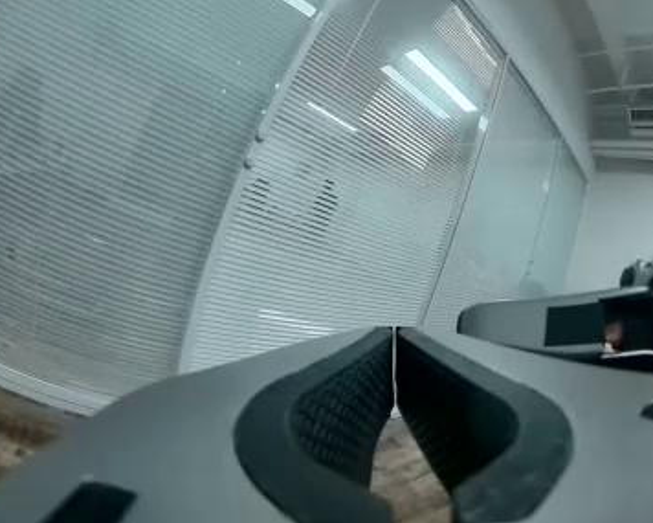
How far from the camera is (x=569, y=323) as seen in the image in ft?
0.344

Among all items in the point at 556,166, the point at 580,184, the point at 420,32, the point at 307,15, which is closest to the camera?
the point at 307,15

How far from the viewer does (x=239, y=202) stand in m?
1.056

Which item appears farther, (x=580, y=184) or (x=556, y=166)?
(x=580, y=184)

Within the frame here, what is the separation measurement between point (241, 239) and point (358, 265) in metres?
0.563

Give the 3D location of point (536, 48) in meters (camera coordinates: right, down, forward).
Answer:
(1.735, -1.738, 1.428)

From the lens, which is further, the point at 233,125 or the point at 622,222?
the point at 622,222

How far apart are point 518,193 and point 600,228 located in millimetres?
1953

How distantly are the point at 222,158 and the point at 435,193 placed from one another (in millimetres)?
1107

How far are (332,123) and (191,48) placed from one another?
633 mm

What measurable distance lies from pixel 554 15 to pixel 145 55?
3.423 m

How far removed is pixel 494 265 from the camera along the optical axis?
1.888 meters

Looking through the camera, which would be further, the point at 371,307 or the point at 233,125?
the point at 371,307

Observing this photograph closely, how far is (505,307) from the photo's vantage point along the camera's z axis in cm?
13.2

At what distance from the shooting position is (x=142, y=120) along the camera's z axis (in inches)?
32.56

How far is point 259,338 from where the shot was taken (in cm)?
126.6

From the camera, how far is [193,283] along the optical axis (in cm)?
108.4

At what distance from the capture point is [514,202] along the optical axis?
71.23 inches

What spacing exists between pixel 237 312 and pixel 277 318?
178 mm

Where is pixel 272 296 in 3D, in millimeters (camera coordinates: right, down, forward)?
(-230, 151, 1231)

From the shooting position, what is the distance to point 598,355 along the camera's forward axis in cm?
9.6

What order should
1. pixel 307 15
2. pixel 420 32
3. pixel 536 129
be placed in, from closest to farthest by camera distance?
pixel 307 15
pixel 420 32
pixel 536 129

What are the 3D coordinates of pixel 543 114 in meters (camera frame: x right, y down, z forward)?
(1.903, -1.225, 1.715)
